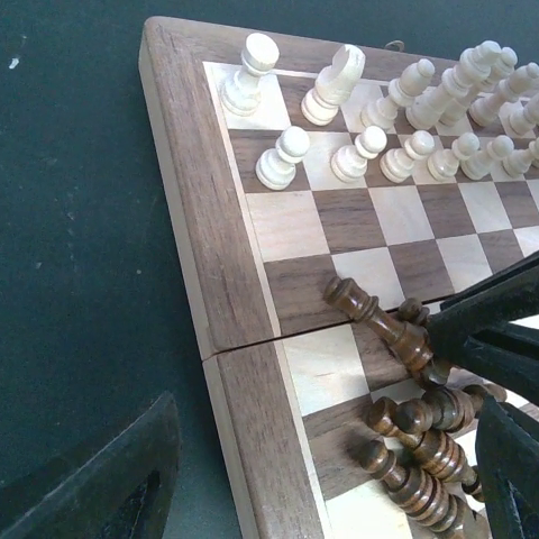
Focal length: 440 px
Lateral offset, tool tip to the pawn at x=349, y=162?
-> right by 7 millimetres
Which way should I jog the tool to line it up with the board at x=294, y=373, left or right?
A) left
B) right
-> A
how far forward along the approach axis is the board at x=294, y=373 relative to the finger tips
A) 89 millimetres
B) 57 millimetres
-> B
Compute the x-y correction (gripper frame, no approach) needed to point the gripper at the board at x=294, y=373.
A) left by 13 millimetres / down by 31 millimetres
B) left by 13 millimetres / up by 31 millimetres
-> A
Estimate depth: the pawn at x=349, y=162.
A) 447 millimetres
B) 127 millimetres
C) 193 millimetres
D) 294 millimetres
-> C
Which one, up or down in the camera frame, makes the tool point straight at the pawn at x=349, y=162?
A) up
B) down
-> A
